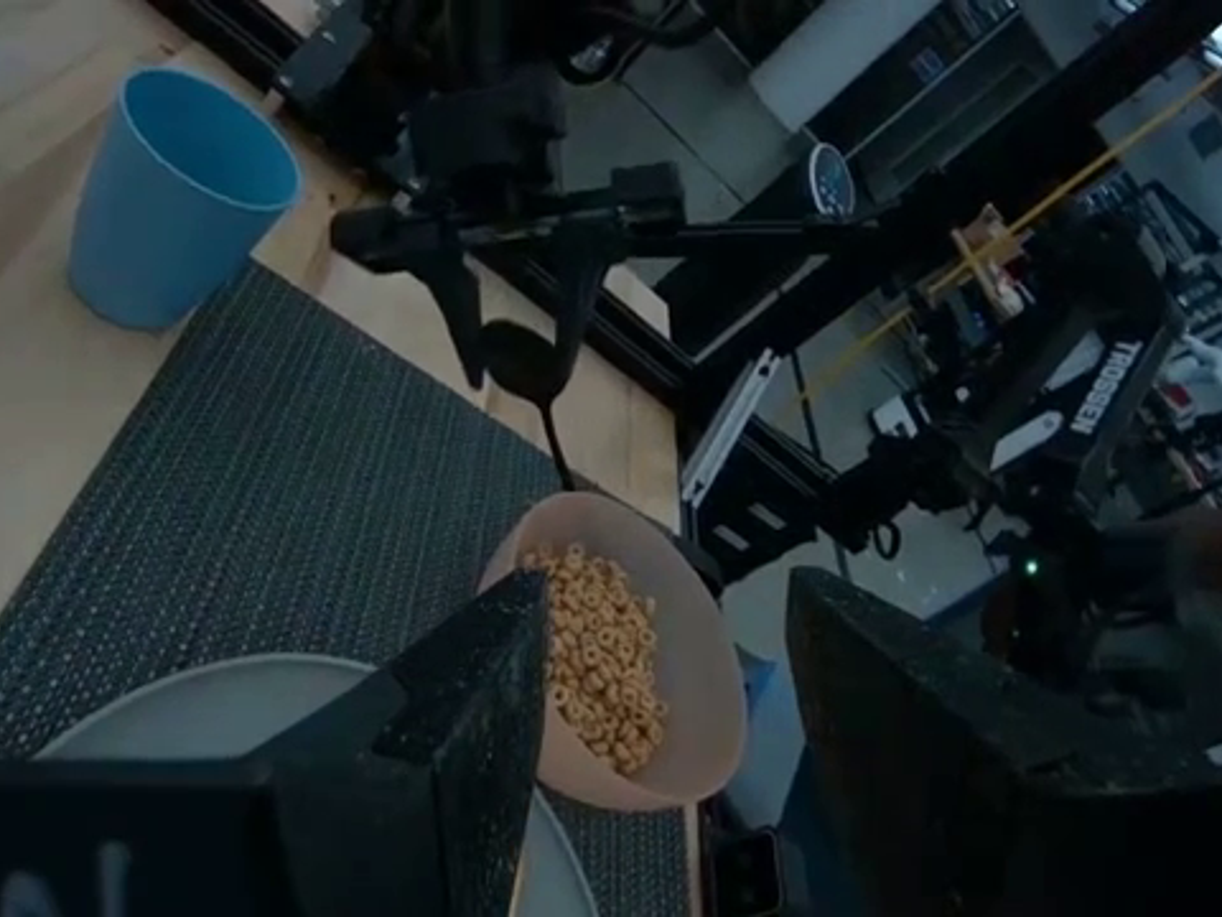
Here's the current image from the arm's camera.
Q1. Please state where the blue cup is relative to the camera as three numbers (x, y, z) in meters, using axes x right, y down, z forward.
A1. [-0.165, -0.111, 0.330]

